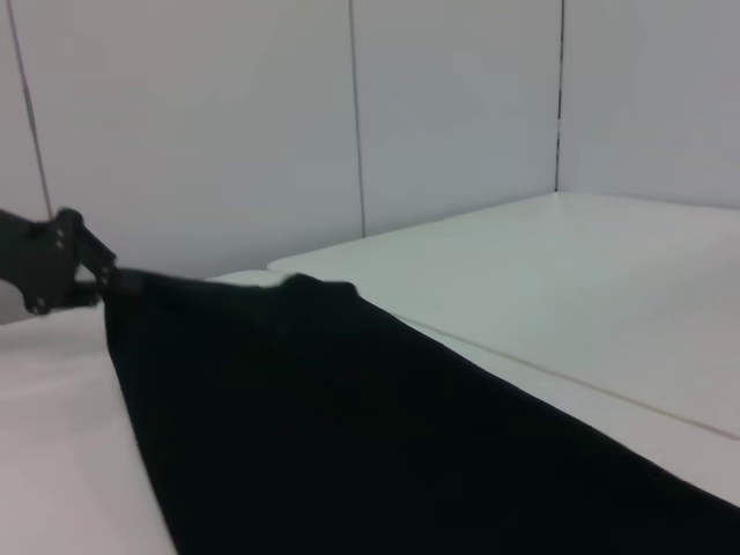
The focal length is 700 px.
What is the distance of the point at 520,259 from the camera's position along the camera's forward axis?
822 mm

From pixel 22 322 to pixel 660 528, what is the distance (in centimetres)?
61.9

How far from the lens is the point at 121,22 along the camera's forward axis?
2.488 ft

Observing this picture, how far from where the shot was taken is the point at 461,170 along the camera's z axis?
107.0 centimetres

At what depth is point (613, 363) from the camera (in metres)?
0.527

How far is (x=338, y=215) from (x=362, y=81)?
18.2cm

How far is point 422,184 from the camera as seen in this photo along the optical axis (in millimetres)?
1035

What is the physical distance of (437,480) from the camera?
0.385 meters

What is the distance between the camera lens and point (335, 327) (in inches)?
24.05

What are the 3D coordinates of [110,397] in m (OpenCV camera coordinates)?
(-0.198, 0.088, 0.523)

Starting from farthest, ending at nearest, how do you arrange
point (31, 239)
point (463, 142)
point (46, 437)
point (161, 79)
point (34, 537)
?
point (463, 142) > point (161, 79) > point (31, 239) > point (46, 437) > point (34, 537)

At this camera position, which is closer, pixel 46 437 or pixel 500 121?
pixel 46 437

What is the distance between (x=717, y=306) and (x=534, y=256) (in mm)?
235

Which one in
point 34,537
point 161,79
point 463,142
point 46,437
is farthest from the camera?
point 463,142

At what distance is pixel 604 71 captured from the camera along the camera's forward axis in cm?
107.9

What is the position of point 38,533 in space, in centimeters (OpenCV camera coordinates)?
(-17.5, 13.2, 36.6)

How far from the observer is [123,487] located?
0.405 meters

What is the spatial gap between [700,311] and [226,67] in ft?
1.899

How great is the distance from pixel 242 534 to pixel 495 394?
200mm

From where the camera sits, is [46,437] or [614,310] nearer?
[46,437]

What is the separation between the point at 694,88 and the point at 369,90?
1.478 feet

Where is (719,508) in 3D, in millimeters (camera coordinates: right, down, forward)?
(168, 113, 347)

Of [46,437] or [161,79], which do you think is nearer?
[46,437]
